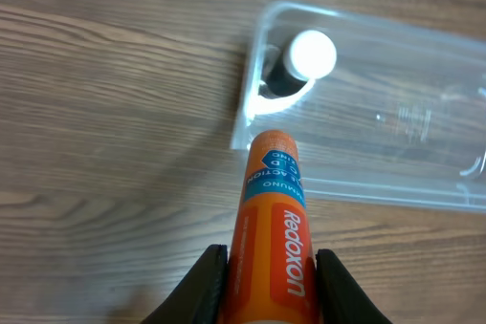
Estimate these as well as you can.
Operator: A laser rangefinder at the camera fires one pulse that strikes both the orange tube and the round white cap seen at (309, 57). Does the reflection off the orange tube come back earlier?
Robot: yes
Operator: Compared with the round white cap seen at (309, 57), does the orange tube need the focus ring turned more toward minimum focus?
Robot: yes
